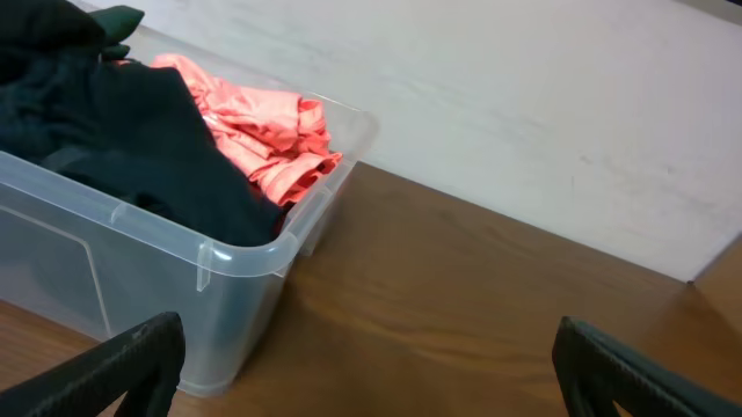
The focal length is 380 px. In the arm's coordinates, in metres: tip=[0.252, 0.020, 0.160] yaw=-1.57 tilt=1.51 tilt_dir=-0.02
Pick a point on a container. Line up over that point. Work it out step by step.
Container: pixel (104, 265)
Where the gripper would land: below the picture
Error right in the picture ~ -0.120 m
Error up in the picture ~ 0.087 m
Picture right, in the arm's axes = (cos(yaw), sin(yaw)) = (cos(-1.57), sin(-1.57)) = (0.001, -1.000)
Picture up, in the arm's axes = (-sin(yaw), cos(yaw)) = (1.000, 0.001)
Move = error right * picture right + error up * picture up = -0.120 * (0.001, -1.000) + 0.087 * (1.000, 0.001) = (0.087, 0.120) m
Target = tip + move = (0.252, 0.020) + (0.087, 0.120) = (0.339, 0.140) m
Length of the move = sqrt(0.087**2 + 0.120**2) = 0.148 m
Lined up to begin with (within 0.02 m)? 0.148 >= 0.02, so no
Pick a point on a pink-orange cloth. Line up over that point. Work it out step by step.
Pink-orange cloth: pixel (267, 123)
Where the gripper would land: below the picture
Error right in the picture ~ -0.082 m
Error up in the picture ~ 0.253 m
Picture right, in the arm's axes = (cos(yaw), sin(yaw)) = (cos(-1.57), sin(-1.57)) = (0.001, -1.000)
Picture up, in the arm's axes = (-sin(yaw), cos(yaw)) = (1.000, 0.001)
Move = error right * picture right + error up * picture up = -0.082 * (0.001, -1.000) + 0.253 * (1.000, 0.001) = (0.253, 0.082) m
Target = tip + move = (0.252, 0.020) + (0.253, 0.082) = (0.505, 0.102) m
Length of the move = sqrt(0.253**2 + 0.082**2) = 0.266 m
Lined up to begin with (within 0.02 m)? 0.266 >= 0.02, so no
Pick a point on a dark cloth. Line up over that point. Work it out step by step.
Dark cloth: pixel (104, 109)
Where the gripper would land: below the picture
Error right in the picture ~ -0.172 m
Error up in the picture ~ 0.178 m
Picture right, in the arm's axes = (cos(yaw), sin(yaw)) = (cos(-1.57), sin(-1.57)) = (0.001, -1.000)
Picture up, in the arm's axes = (-sin(yaw), cos(yaw)) = (1.000, 0.001)
Move = error right * picture right + error up * picture up = -0.172 * (0.001, -1.000) + 0.178 * (1.000, 0.001) = (0.178, 0.172) m
Target = tip + move = (0.252, 0.020) + (0.178, 0.172) = (0.430, 0.192) m
Length of the move = sqrt(0.178**2 + 0.172**2) = 0.248 m
Lined up to begin with (within 0.02 m)? 0.248 >= 0.02, so no
